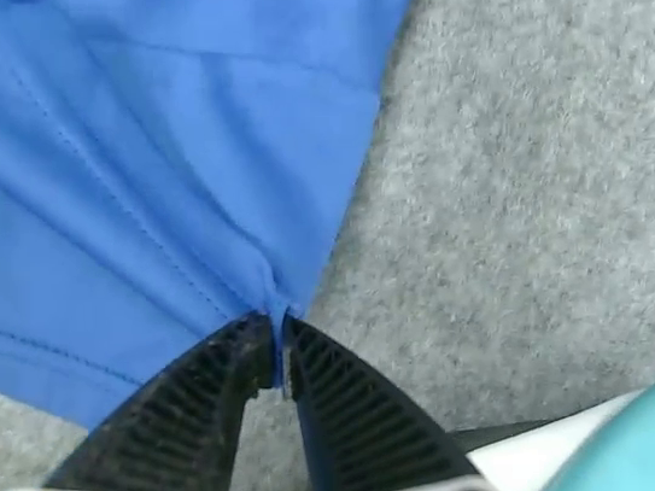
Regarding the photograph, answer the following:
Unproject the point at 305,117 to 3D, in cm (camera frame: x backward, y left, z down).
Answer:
(-16.4, 0.6, -3.8)

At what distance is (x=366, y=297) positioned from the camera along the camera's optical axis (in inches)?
7.46

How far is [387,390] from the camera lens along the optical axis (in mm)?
104

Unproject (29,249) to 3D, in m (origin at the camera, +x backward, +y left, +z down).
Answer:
(-0.149, 0.082, 0.001)

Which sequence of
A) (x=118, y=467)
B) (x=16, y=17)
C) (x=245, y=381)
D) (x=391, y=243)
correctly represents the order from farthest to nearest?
(x=391, y=243)
(x=16, y=17)
(x=245, y=381)
(x=118, y=467)

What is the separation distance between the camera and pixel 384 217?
0.613 feet

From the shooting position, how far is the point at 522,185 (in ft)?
0.66

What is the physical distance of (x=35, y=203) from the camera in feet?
0.47

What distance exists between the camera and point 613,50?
0.674 ft

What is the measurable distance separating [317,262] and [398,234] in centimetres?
3.7

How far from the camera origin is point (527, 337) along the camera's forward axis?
212mm

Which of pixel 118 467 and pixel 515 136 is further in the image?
pixel 515 136

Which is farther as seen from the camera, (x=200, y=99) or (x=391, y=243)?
(x=391, y=243)

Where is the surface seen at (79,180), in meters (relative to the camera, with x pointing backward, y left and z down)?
(-0.147, 0.067, -0.018)

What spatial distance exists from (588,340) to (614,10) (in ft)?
0.41

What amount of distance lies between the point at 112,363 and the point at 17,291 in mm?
32

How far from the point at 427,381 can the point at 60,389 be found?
0.404ft

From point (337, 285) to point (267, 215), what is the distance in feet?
0.13

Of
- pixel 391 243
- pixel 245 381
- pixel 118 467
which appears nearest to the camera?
pixel 118 467

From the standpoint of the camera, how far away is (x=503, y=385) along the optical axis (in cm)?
21.3

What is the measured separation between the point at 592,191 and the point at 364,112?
0.333 feet

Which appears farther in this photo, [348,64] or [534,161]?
[534,161]

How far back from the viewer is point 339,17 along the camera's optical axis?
0.534ft
